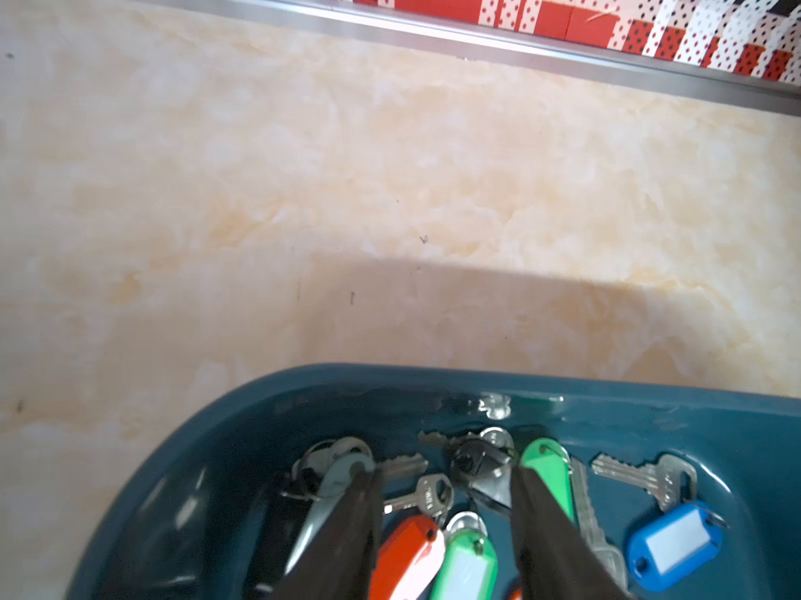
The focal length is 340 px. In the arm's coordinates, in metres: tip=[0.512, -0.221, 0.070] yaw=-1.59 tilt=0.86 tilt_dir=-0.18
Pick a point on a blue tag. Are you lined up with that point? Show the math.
Blue tag: pixel (676, 541)
Where the gripper would land, going straight down: (422, 470)
Error right in the picture ≈ 0.113 m
Error up in the picture ≈ -0.028 m
Picture right, in the arm's axes = (cos(yaw), sin(yaw)) = (cos(-1.59), sin(-1.59)) = (-0.019, -1.000)
Picture up, in the arm's axes = (-sin(yaw), cos(yaw)) = (1.000, -0.019)
Move = error right * picture right + error up * picture up = 0.113 * (-0.019, -1.000) + (-0.028) * (1.000, -0.019) = (-0.030, -0.112) m
Goal = tip + move = (0.512, -0.221) + (-0.030, -0.112) = (0.482, -0.333) m
Distance to move = sqrt((-0.030)^2 + (-0.112)^2) = 0.116 m
Lined up (within 0.02 m)? 0.116 >= 0.02, so no
